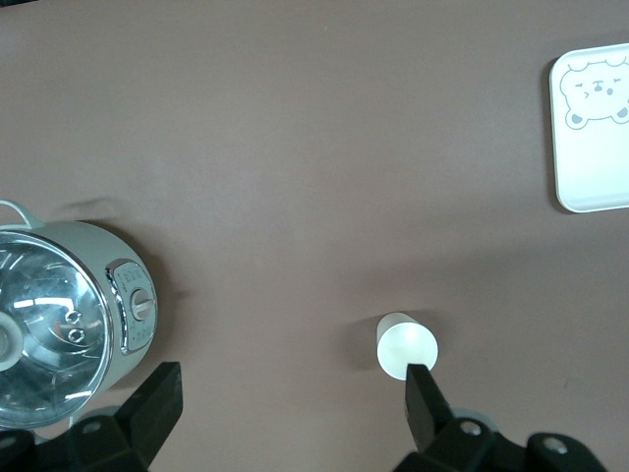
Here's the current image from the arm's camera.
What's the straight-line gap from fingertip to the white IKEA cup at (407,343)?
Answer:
13.9 in
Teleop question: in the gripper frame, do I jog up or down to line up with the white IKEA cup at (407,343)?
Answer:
down
